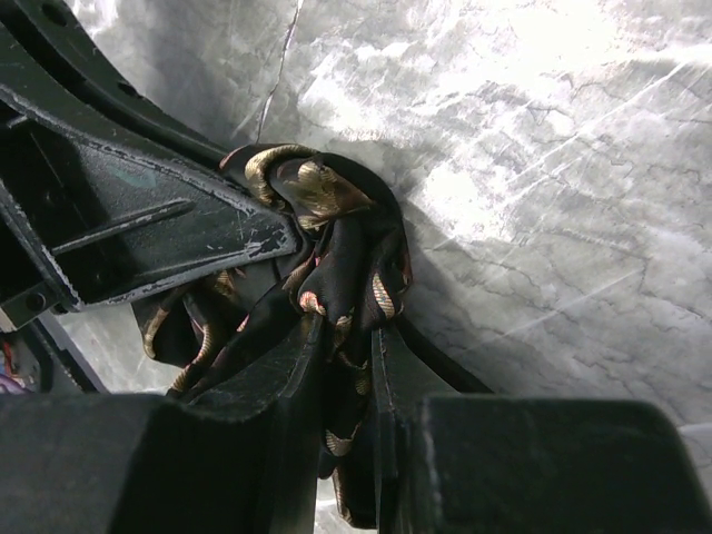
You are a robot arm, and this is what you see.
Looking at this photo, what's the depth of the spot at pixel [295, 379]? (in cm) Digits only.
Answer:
8.6
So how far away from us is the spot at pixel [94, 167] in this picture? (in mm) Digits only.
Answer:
140
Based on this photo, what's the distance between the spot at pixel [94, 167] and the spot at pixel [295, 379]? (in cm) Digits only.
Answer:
10.6
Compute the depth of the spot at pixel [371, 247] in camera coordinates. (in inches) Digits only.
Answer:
5.3
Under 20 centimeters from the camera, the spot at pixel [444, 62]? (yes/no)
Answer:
Yes.
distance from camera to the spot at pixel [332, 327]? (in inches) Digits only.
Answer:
4.9
